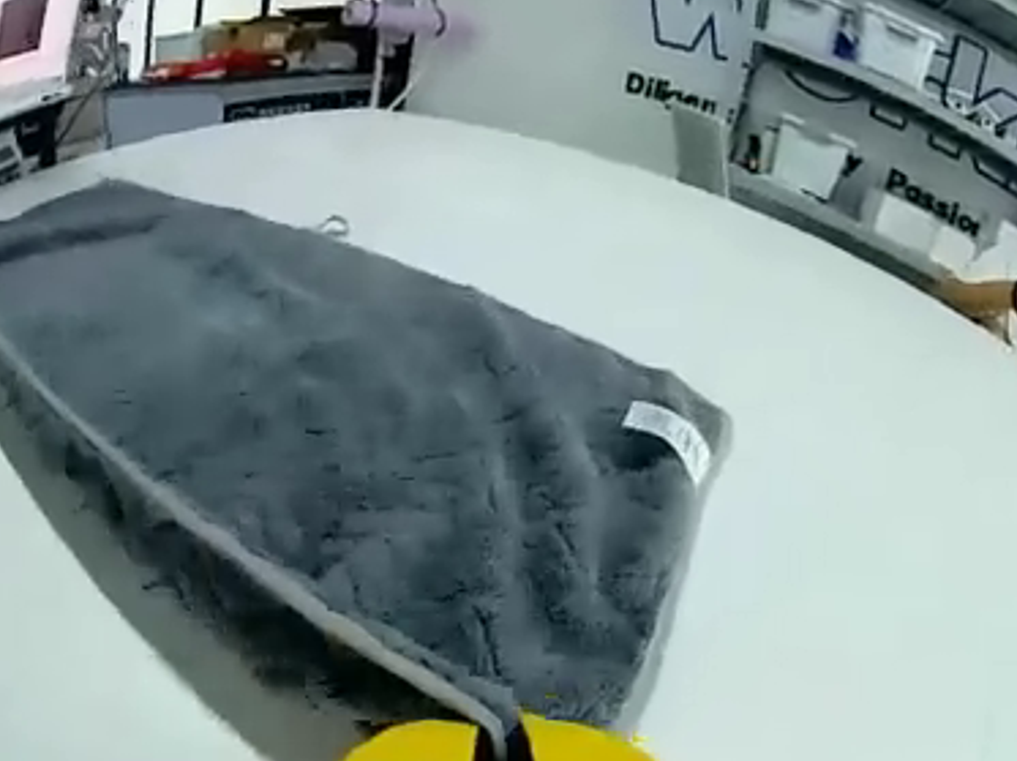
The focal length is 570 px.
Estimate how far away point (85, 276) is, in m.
0.306
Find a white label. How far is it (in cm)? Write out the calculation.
Location: (669, 426)
Edge pixels: (632, 403), (708, 465)
Apparent size = sqrt((708 - 632)^2 + (465 - 403)^2) = 98 px
Real size: about 4.7 cm
Depth = focal length * real size / apparent size = 570 * 4.7 / 98 = 27.3 cm
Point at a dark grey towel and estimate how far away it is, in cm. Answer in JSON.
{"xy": [317, 448], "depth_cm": 20.6}
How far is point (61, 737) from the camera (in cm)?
11.7
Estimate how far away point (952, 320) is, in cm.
72.0
